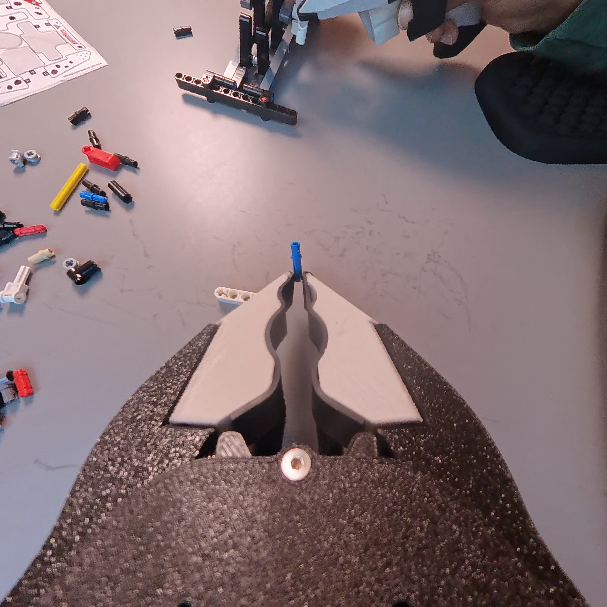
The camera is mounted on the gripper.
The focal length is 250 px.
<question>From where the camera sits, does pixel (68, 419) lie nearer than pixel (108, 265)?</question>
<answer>yep</answer>
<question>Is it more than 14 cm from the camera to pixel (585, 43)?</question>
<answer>yep</answer>
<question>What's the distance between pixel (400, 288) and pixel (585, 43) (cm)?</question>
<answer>25.5 cm</answer>
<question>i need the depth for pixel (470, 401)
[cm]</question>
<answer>15.9 cm</answer>
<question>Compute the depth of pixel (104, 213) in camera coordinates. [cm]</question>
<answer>17.5 cm</answer>
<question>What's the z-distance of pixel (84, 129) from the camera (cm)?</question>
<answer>19.5 cm</answer>
